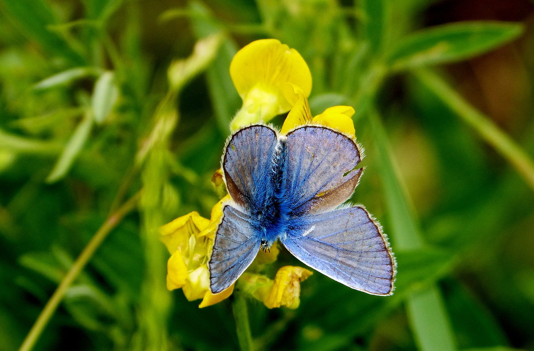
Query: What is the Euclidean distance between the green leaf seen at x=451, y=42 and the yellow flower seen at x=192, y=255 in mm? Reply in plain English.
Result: The green leaf seen at x=451, y=42 and the yellow flower seen at x=192, y=255 are 77 mm apart.
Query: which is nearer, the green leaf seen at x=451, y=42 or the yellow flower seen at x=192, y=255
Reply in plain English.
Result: Comparing the green leaf seen at x=451, y=42 with the yellow flower seen at x=192, y=255, the nearer to the camera is the yellow flower.
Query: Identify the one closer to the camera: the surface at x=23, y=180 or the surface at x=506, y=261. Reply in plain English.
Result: From the camera's viewpoint, the closer of the surface at x=23, y=180 and the surface at x=506, y=261 is the surface at x=23, y=180.
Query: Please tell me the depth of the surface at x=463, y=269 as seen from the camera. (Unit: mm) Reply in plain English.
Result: The surface at x=463, y=269 sits 196 mm from the camera.
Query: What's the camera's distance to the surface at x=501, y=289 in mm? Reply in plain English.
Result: Measured from the camera, the surface at x=501, y=289 is 190 mm away.
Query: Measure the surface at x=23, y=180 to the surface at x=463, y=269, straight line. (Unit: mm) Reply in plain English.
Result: As the crow flies, the surface at x=23, y=180 to the surface at x=463, y=269 is 109 mm.
